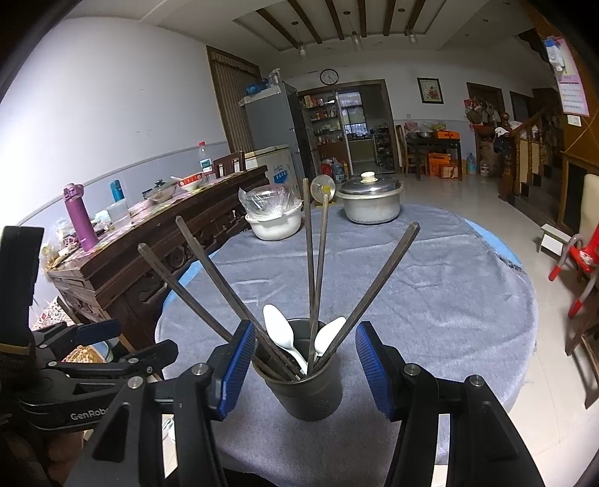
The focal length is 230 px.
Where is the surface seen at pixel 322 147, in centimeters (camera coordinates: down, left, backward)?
(-233.3, -38.5, -419.3)

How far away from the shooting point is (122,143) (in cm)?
107.5

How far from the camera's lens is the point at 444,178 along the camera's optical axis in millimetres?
3316

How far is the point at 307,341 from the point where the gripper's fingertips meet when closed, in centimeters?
11.3

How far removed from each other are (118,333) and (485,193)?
371.9cm

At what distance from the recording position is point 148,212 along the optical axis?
2.032ft

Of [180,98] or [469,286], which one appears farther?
[180,98]

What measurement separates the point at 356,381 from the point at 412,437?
22.4cm

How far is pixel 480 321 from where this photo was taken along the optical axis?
0.265 m

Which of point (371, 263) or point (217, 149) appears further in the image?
point (217, 149)

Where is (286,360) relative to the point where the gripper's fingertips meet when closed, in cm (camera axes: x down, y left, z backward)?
(5.9, 1.8, -8.5)

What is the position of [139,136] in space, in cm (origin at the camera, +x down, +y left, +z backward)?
(-97.1, 124.4, -120.9)

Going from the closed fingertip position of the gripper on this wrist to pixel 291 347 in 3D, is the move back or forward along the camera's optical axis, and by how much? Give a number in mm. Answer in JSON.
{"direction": "forward", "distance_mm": 79}

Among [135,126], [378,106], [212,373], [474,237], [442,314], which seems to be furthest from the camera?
[378,106]

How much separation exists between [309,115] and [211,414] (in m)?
4.965

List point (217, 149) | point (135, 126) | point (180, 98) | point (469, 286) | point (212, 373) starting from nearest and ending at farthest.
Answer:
1. point (212, 373)
2. point (469, 286)
3. point (135, 126)
4. point (180, 98)
5. point (217, 149)

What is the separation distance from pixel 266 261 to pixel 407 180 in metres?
3.668

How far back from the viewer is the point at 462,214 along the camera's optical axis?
76.60 inches

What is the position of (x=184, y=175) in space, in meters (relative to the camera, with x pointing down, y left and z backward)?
(-0.784, 1.057, -1.741)

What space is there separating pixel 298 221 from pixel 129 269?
1.617ft

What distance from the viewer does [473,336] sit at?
9.80 inches

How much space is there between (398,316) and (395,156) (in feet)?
15.150

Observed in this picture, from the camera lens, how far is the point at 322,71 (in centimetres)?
334.6

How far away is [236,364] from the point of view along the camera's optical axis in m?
0.089

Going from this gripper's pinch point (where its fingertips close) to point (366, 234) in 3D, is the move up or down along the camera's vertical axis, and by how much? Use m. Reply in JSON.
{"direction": "up", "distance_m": 0.116}

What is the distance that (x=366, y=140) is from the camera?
4.304 m

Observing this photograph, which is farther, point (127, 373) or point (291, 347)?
point (291, 347)
